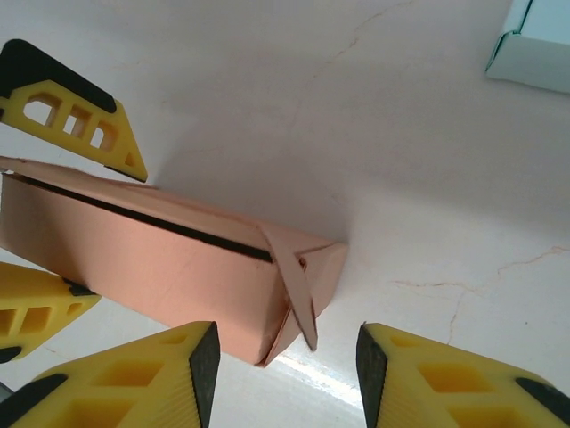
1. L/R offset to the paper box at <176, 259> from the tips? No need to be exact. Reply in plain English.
Approximately 4 cm left.
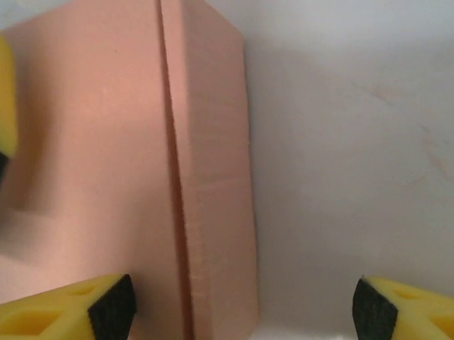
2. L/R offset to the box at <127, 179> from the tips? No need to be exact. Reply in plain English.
Approximately 3 cm left.
